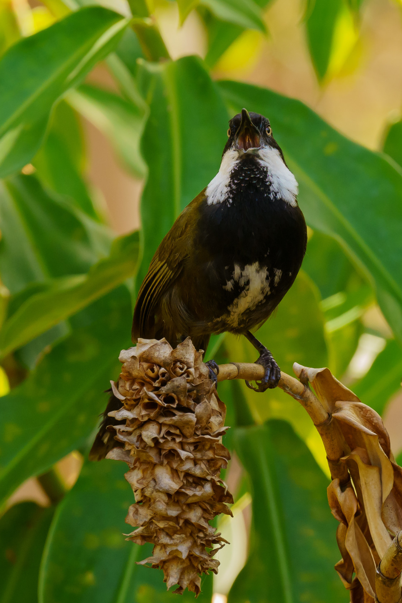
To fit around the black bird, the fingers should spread 7.4 centimeters.
